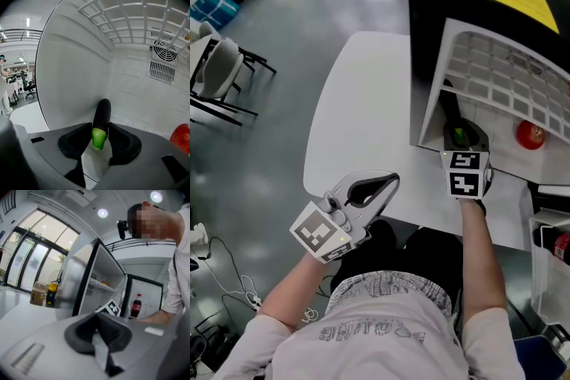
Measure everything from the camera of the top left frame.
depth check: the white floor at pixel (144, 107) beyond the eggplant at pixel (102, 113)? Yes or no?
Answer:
Yes.
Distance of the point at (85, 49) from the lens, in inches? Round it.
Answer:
About 4 inches.
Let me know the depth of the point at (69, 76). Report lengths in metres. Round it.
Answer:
About 0.09 metres.
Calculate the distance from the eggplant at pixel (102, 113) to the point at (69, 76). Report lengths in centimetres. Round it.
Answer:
About 10 centimetres.
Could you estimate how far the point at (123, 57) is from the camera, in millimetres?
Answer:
About 157 millimetres.
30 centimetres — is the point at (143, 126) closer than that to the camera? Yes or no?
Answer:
Yes.
